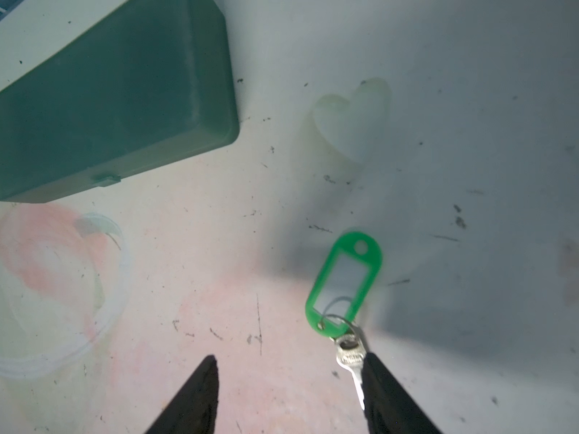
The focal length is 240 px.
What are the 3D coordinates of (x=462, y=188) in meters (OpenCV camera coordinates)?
(0.069, -0.010, 0.100)

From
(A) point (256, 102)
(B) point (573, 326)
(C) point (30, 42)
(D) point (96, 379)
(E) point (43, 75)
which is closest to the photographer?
(B) point (573, 326)

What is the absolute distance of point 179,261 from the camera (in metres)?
0.15

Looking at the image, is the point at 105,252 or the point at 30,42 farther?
the point at 30,42

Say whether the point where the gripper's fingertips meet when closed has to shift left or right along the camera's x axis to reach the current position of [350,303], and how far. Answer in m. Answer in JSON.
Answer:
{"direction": "right", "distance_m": 0.031}

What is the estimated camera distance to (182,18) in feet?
0.37

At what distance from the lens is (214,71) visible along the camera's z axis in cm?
11.8

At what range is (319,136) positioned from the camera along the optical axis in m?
0.12

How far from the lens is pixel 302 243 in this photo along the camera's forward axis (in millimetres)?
123

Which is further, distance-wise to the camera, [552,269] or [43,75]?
[43,75]

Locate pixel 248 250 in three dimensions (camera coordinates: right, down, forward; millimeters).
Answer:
(-22, 18, 135)

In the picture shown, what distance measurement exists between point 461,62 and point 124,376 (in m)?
0.26

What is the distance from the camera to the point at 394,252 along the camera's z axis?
108 millimetres

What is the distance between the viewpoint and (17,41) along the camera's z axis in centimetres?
21.3

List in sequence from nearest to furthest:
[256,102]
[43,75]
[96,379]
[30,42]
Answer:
[256,102]
[43,75]
[96,379]
[30,42]

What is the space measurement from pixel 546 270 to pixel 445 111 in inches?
2.64

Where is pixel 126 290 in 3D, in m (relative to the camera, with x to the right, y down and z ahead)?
(-0.116, 0.049, 0.170)

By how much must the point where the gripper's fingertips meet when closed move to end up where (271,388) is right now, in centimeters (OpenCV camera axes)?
(-0.8, 3.4, 3.8)

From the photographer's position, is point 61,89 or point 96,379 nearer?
point 61,89

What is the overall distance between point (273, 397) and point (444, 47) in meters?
0.17

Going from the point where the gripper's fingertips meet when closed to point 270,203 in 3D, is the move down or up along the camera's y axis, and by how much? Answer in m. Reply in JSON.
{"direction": "up", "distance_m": 0.060}

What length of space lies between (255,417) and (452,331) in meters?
0.11

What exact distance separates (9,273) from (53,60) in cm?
20.0

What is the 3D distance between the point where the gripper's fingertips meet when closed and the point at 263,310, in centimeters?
4.2

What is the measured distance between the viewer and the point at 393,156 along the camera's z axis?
10.8cm

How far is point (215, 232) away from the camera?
0.14 m
